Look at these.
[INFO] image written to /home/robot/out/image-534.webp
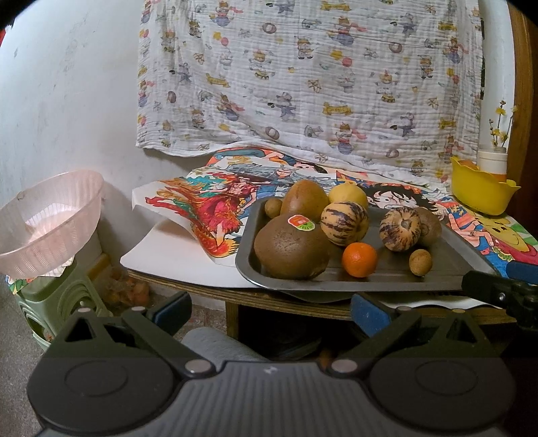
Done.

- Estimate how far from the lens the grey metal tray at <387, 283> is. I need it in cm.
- Around 18.3 cm.
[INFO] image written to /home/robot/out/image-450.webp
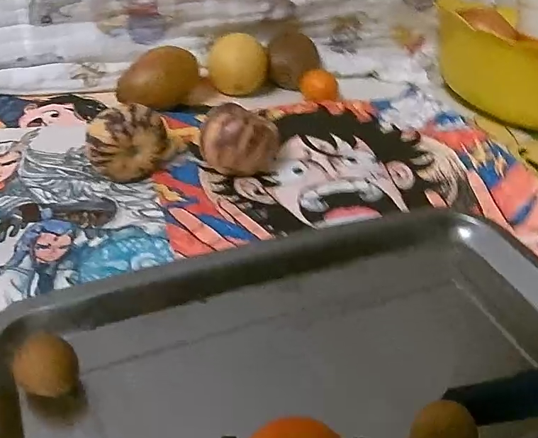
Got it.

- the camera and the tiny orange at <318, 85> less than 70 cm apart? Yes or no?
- Yes.
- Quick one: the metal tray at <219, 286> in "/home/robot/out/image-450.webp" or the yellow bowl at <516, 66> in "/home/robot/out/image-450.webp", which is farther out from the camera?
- The yellow bowl.
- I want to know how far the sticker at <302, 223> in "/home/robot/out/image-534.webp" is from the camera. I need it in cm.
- Around 19.5 cm.
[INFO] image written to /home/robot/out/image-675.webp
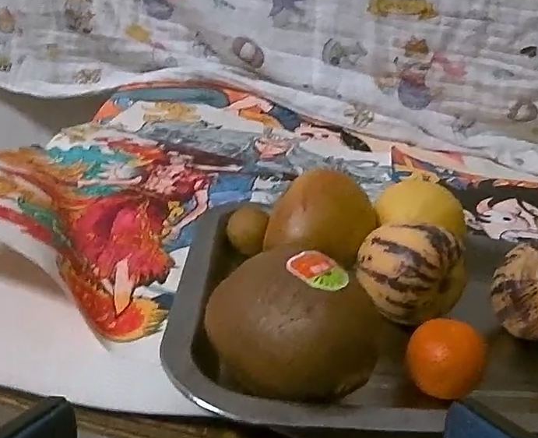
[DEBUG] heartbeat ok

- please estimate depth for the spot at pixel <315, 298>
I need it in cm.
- Around 18.8 cm.
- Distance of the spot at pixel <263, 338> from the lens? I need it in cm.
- Around 18.6 cm.
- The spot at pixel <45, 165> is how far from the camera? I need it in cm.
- Around 35.8 cm.
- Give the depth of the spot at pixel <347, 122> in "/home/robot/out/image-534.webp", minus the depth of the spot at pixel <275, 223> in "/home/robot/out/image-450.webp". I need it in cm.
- 22.3 cm.
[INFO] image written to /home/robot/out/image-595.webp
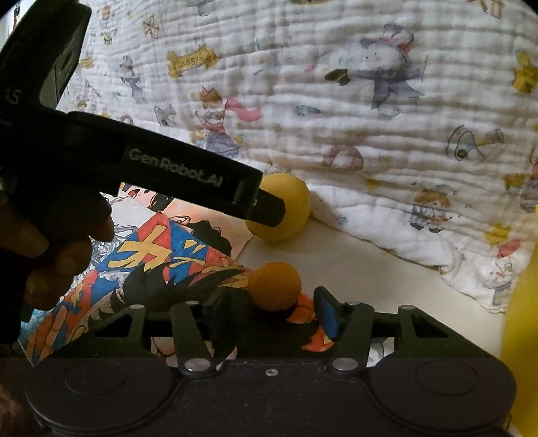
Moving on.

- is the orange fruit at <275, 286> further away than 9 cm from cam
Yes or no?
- Yes.
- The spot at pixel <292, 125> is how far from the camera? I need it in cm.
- Around 20.0 cm.
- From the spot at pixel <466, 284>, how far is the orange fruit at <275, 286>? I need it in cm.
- Around 16.9 cm.
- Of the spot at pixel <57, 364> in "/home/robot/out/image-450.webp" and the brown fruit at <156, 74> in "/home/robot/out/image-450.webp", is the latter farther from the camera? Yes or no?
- Yes.
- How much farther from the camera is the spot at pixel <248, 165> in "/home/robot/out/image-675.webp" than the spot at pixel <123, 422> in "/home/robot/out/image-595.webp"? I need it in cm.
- 43.1 cm.
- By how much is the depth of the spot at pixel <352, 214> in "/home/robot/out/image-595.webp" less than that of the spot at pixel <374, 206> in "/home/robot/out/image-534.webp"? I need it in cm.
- 18.2 cm.
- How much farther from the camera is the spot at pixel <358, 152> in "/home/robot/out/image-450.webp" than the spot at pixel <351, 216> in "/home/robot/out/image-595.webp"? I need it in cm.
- 17.4 cm.
